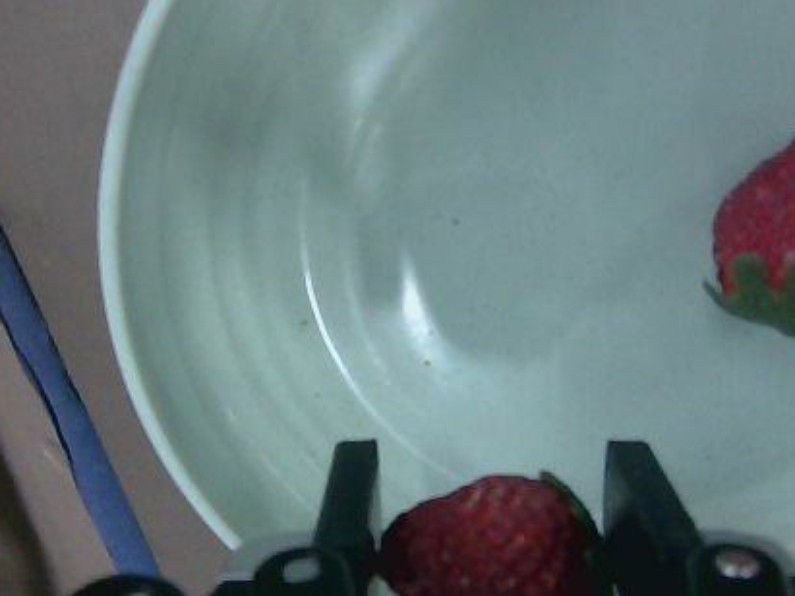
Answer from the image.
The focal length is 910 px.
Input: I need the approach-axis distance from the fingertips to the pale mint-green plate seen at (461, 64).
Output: 0.7 centimetres
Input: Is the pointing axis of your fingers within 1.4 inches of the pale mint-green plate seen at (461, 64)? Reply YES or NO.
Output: NO
